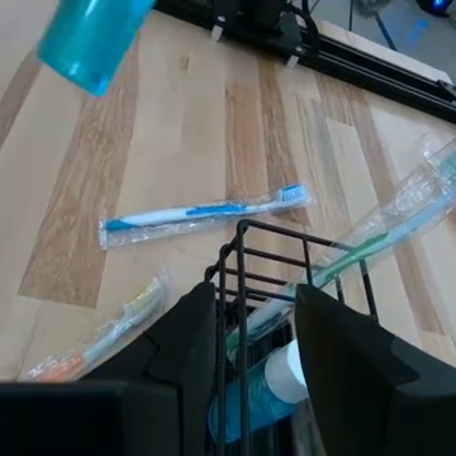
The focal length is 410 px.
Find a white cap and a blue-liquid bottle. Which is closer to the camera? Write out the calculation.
White cap: pixel (283, 366), depth ≈ 16.8 cm
Blue-liquid bottle: pixel (94, 25), depth ≈ 14.5 cm
Depths: 14.5 < 16.8
Closer to the camera: blue-liquid bottle
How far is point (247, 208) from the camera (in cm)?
34.9
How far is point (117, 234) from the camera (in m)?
0.29
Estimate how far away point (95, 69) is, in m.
0.15
